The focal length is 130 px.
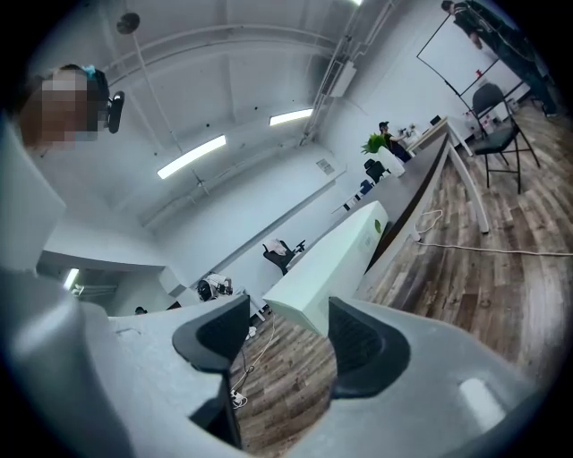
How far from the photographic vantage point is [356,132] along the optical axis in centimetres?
323.3

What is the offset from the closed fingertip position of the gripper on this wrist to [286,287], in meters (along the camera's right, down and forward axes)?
(0.008, 0.065, 0.157)

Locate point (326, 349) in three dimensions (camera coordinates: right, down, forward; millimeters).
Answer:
(349, 1045, 928)

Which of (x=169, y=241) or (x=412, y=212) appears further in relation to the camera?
(x=169, y=241)

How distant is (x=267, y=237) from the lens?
11.077 feet

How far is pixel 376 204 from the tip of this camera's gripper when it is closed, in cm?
33.6

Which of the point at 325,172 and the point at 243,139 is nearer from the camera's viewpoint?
the point at 243,139

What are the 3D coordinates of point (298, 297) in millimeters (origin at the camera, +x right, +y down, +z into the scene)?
(17, 97, 181)

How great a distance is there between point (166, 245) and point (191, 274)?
99.8cm

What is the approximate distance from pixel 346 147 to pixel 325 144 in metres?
0.878

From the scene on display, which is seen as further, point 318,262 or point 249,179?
point 249,179

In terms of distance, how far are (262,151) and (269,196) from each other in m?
1.240

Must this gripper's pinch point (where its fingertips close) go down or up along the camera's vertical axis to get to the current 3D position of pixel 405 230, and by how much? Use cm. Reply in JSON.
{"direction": "up", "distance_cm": 5.1}

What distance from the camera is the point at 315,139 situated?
4487mm

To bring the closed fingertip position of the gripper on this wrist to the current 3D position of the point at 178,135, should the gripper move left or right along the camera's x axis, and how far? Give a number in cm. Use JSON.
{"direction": "left", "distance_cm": 193.7}

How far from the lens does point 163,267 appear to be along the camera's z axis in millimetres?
2422

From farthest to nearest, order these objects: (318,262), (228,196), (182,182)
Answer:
(228,196), (182,182), (318,262)

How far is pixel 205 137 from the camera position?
2196 mm

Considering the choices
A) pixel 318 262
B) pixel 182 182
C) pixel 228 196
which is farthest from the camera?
pixel 228 196

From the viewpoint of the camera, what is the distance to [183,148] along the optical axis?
2.043 metres

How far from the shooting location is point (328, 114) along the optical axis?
3.451m

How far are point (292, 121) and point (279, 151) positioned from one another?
3.274 ft

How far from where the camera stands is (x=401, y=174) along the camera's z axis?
25.09 inches

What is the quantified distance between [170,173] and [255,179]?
2198mm

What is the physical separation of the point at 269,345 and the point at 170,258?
9.831 feet

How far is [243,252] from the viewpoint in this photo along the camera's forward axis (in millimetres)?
3181

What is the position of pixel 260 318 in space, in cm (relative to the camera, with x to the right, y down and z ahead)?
(-56.6, 191.0, 259.6)
